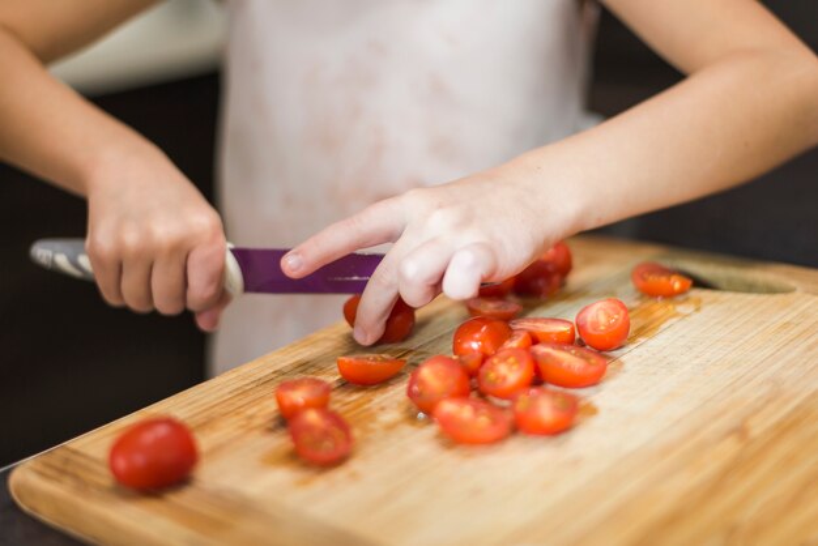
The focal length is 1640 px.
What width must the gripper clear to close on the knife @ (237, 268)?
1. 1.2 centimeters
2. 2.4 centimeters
2.

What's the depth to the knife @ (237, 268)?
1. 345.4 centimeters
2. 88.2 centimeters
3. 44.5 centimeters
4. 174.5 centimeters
2.

